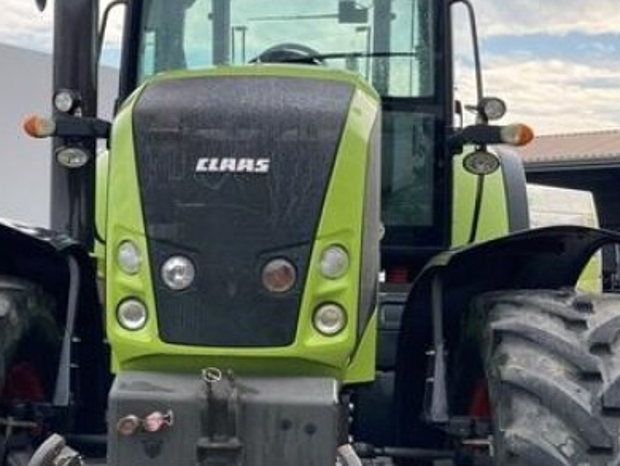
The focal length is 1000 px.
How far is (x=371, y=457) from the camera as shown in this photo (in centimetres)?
301

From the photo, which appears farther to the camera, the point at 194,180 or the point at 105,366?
the point at 105,366

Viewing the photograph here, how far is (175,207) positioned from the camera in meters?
2.71

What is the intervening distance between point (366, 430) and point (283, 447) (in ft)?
3.56

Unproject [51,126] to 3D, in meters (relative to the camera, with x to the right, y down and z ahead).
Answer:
(-0.96, -0.39, 3.71)

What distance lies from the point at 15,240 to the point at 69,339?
1.29 ft

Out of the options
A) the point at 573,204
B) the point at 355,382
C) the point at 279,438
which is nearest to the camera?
the point at 279,438

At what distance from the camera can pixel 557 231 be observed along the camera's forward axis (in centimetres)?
307

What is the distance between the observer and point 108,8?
13.2ft

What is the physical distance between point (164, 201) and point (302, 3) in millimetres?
1528

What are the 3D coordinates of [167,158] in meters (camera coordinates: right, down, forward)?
(-0.39, -0.20, 2.75)

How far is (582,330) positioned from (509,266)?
546 millimetres

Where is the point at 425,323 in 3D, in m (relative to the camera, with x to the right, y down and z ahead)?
(0.38, 0.30, 3.35)

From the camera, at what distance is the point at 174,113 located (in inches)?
110

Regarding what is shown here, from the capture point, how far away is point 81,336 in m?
3.41

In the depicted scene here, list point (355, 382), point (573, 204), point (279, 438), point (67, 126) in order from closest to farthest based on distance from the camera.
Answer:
point (279, 438) → point (355, 382) → point (67, 126) → point (573, 204)

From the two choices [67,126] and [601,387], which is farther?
[67,126]

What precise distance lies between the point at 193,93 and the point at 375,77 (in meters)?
1.29

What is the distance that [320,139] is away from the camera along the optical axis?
2.77 meters

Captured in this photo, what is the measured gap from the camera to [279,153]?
2735 millimetres

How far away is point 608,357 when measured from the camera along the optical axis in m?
2.75

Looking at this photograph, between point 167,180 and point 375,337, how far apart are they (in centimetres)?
89

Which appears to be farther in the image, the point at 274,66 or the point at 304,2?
the point at 304,2
